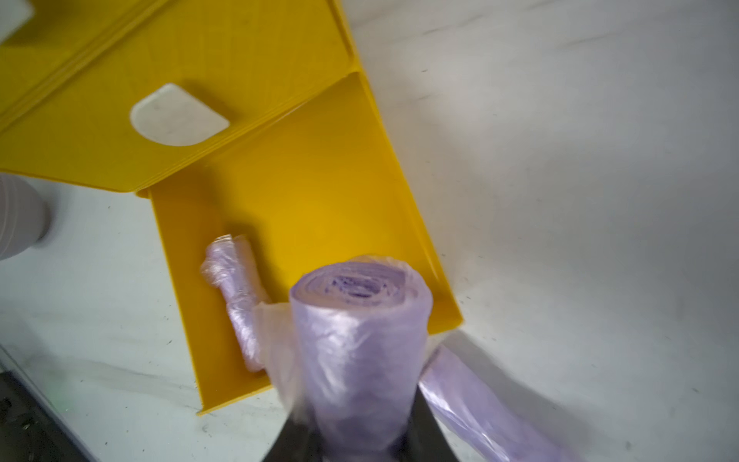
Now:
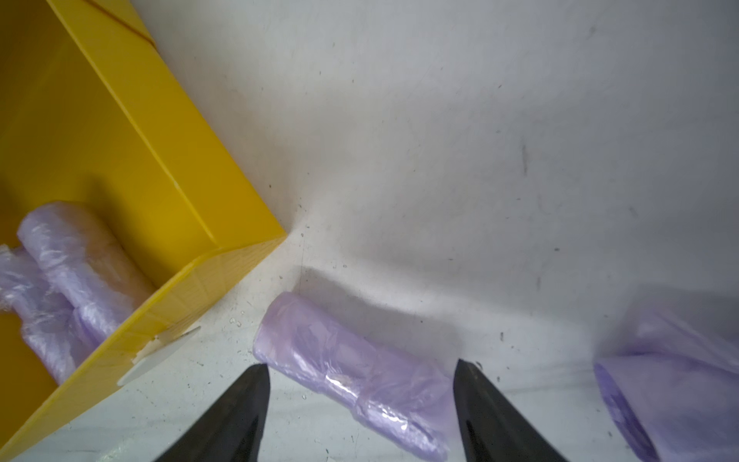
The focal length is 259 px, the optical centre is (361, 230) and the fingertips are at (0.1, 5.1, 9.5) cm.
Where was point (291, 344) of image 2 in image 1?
[460, 397]
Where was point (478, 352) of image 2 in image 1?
[602, 452]
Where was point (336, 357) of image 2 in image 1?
[493, 420]
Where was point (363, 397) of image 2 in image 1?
[515, 461]
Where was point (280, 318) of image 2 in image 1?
[445, 368]
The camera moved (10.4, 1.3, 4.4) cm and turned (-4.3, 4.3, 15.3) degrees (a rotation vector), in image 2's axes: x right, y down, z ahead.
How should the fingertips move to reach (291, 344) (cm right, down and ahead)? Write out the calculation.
In image 1: (460, 397)
Lens distortion: small
Without the rotation = (460, 397) rotated by (4.3, -4.3, -15.3) degrees = (470, 340)
Disparity in x = 470 - 291 = 179 px
Pixels from centre = 470 - 361 = 109 px
Depth = (focal length · move right - pixels from centre · move ahead) / disparity = (259 · 10.4 - 109 · 4.4) / 179 = (2693.6 - 479.6) / 179 = 2214 / 179 = 12.4 cm
Right of the camera ≈ -3.3 cm
Down from the camera ≈ 5.0 cm
Offset = (right, down, depth) - fingertips = (-3.3, 5.0, 12.4) - (0.1, 5.1, 9.5) = (-3.4, -0.1, 2.9) cm
Would the fingertips close on that exact spot? no
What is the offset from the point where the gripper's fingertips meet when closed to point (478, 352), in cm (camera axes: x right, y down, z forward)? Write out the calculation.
In image 1: (602, 452)
Lens distortion: small
Without the rotation = (602, 452) rotated by (4.3, -4.3, -15.3) degrees = (599, 348)
Disparity in x = 599 - 478 = 121 px
Pixels from centre = 599 - 361 = 238 px
Depth = (focal length · move right - pixels from centre · move ahead) / disparity = (259 · 10.4 - 238 · 4.4) / 121 = (2693.6 - 1047.2) / 121 = 1646.4 / 121 = 13.6 cm
Right of the camera ≈ 6.2 cm
Down from the camera ≈ 6.0 cm
Offset = (right, down, depth) - fingertips = (6.2, 6.0, 13.6) - (0.1, 5.1, 9.5) = (6.1, 0.9, 4.1) cm
Would the fingertips close on that exact spot? no
